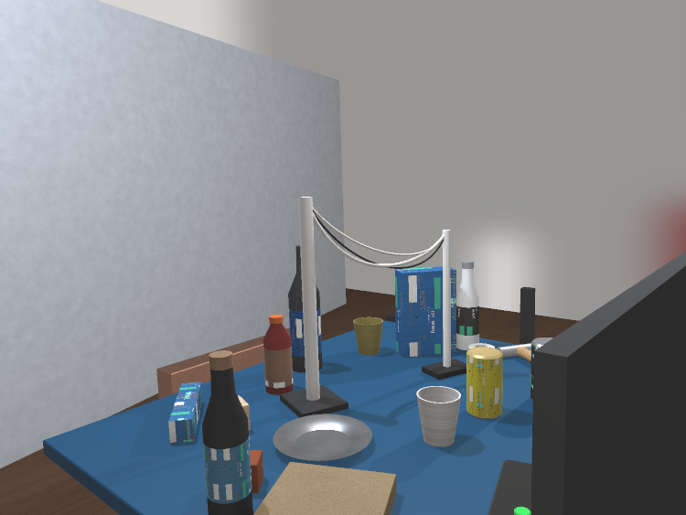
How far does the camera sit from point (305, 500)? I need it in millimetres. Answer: 714
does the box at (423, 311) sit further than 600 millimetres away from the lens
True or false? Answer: true
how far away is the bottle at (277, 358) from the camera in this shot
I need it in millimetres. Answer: 1139
